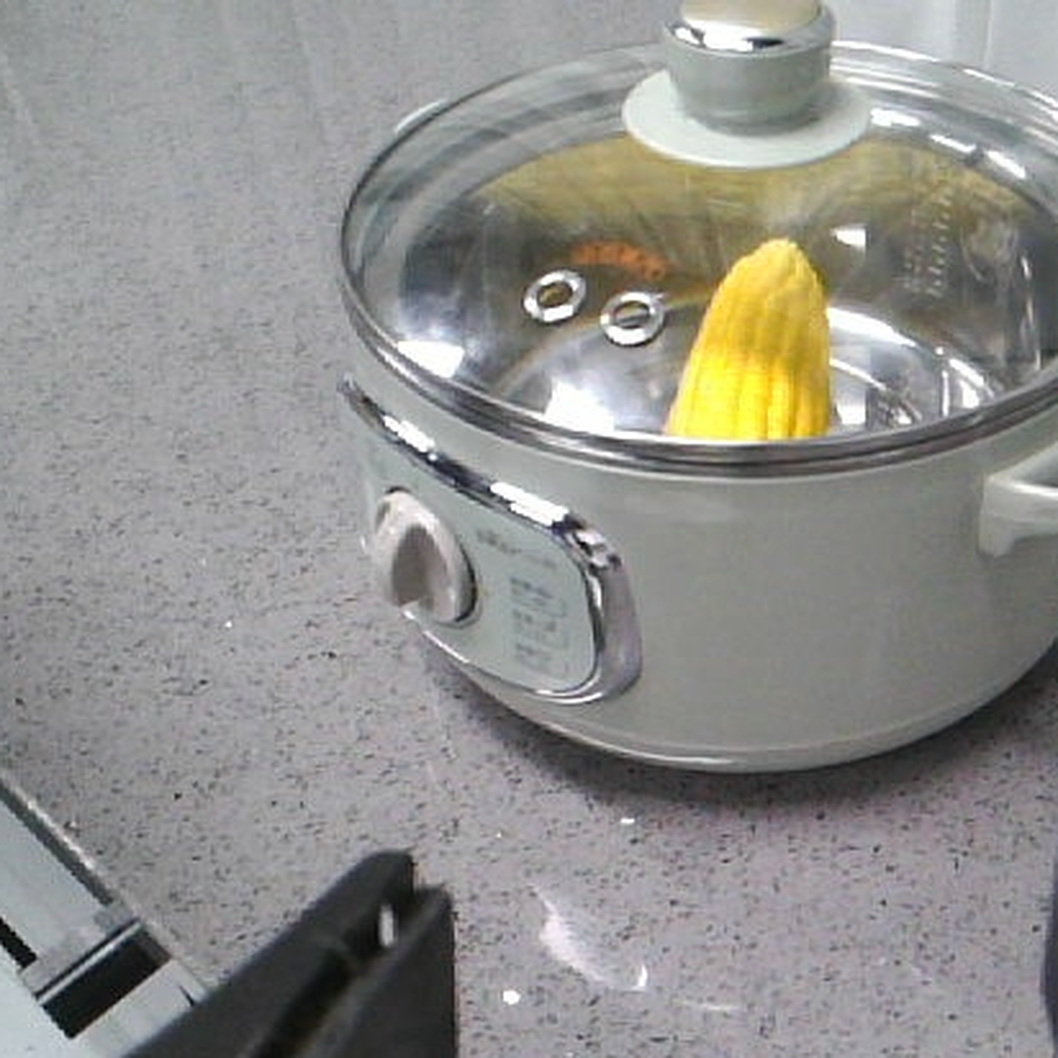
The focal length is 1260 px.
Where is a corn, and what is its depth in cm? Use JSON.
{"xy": [758, 365], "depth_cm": 39.5}
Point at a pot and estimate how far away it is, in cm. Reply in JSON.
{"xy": [712, 604], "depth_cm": 32.1}
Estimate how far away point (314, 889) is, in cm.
37.1
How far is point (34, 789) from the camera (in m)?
0.398
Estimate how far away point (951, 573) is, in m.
0.329
